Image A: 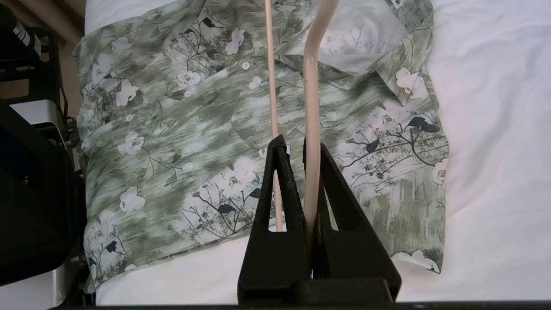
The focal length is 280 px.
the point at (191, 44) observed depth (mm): 473
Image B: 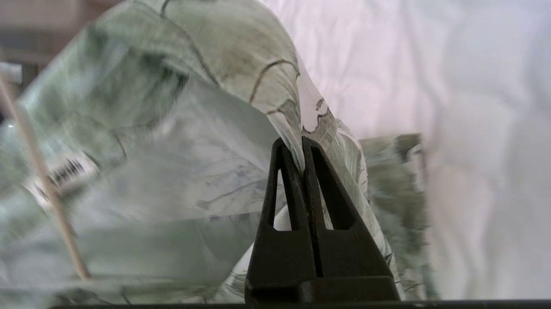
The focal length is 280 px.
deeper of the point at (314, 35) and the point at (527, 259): point at (314, 35)
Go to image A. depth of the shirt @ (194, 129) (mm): 411
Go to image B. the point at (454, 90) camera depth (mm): 232
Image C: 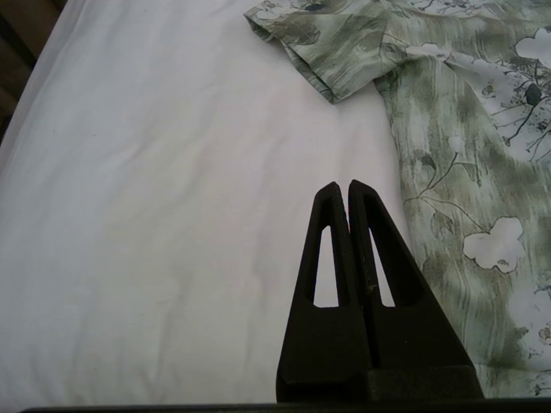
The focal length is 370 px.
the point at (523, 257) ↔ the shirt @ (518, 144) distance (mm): 97
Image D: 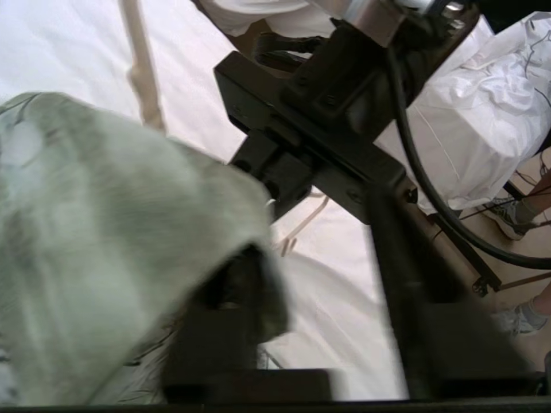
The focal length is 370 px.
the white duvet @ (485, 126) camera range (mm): 898
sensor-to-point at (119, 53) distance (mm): 472
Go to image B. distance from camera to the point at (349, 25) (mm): 334
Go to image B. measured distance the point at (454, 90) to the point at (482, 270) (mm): 143
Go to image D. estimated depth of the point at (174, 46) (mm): 513
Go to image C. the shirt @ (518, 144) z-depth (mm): 281
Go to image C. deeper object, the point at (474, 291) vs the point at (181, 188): point at (181, 188)
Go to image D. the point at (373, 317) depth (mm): 453
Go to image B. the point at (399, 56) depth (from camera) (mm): 275
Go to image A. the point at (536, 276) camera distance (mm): 259
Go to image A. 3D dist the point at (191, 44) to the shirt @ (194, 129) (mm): 166
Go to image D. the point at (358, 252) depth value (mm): 482
